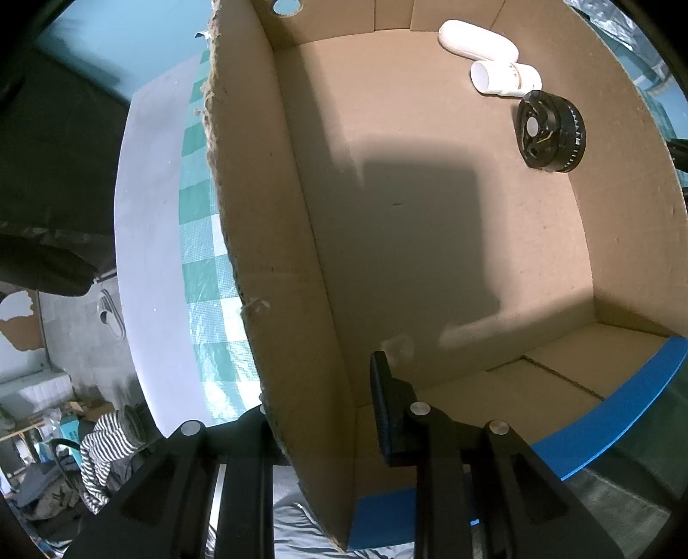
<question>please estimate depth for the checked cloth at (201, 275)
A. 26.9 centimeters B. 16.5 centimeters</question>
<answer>B.</answer>
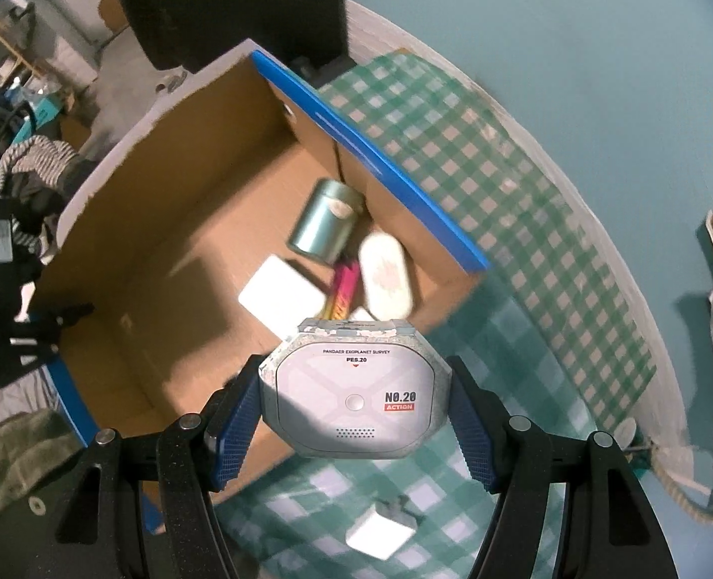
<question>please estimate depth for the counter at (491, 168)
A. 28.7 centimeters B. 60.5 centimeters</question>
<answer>B.</answer>
